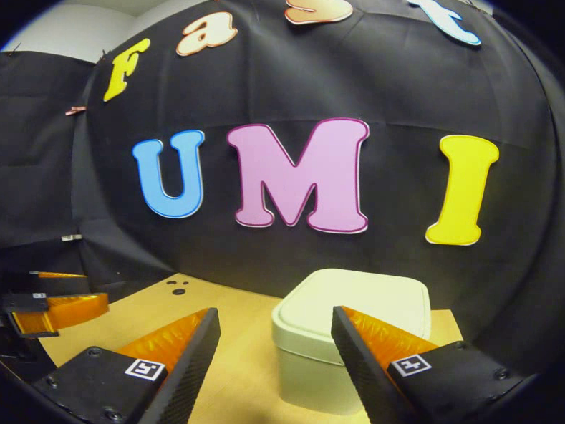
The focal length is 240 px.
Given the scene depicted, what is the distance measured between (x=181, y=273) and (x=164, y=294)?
6.38 inches

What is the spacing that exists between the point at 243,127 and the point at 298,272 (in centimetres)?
46.8

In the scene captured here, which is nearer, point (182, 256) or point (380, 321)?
point (380, 321)

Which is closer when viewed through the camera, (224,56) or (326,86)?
(326,86)

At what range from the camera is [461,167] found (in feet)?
1.260

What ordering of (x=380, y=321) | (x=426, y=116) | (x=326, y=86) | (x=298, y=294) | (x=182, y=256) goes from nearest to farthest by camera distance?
(x=380, y=321)
(x=298, y=294)
(x=426, y=116)
(x=326, y=86)
(x=182, y=256)

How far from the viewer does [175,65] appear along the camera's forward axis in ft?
1.741

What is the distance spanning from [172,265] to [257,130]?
0.664 m

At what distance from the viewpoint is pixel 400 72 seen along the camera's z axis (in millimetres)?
366

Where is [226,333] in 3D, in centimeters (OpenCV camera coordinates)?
(-15.2, 38.5, 54.7)

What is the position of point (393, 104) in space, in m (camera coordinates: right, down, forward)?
(0.241, -0.262, 0.401)

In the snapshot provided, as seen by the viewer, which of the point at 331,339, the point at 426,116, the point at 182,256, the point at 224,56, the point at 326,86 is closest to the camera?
the point at 331,339

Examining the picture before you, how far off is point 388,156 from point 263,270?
19.65 inches

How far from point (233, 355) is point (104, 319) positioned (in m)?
0.463

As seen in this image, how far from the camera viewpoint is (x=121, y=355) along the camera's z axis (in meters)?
0.060

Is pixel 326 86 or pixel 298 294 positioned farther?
pixel 326 86

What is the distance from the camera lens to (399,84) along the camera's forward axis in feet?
1.243

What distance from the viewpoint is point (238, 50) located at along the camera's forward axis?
1.552 ft

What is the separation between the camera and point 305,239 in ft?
1.906

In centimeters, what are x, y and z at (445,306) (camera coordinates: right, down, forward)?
(50.3, 31.9, 51.0)

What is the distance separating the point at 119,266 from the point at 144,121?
68.7cm

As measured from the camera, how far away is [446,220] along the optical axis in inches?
17.23

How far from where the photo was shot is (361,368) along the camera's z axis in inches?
3.07
